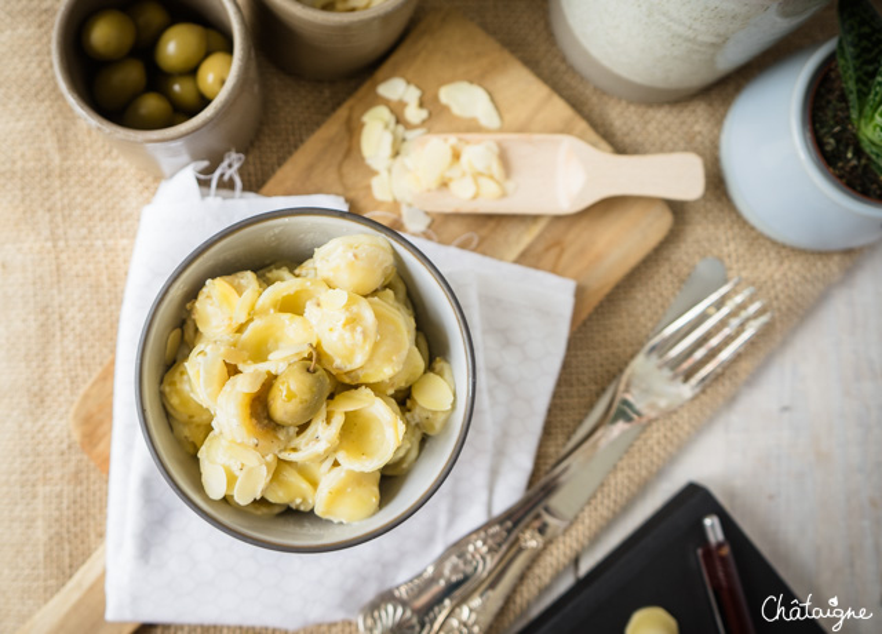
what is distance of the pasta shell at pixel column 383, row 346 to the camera 33.0 cm.
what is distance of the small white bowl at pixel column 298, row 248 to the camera 36.3 cm.
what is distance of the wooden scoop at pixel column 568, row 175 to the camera 44.2 cm.
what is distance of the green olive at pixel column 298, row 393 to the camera 31.0 cm.
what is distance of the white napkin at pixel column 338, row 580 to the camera 42.6 cm.
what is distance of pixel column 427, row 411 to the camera 35.2 cm.
